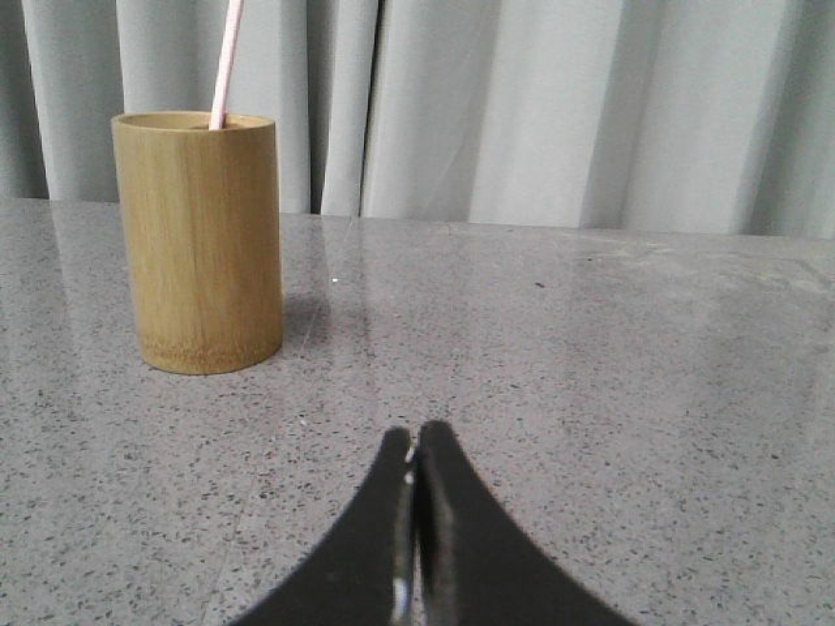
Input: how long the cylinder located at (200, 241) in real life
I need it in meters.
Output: around 0.148 m
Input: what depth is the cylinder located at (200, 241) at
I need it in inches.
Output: around 12.5 in
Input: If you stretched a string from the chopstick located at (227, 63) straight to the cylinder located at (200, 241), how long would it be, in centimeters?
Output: around 10.4 cm
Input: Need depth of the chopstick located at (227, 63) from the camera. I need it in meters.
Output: around 0.348 m
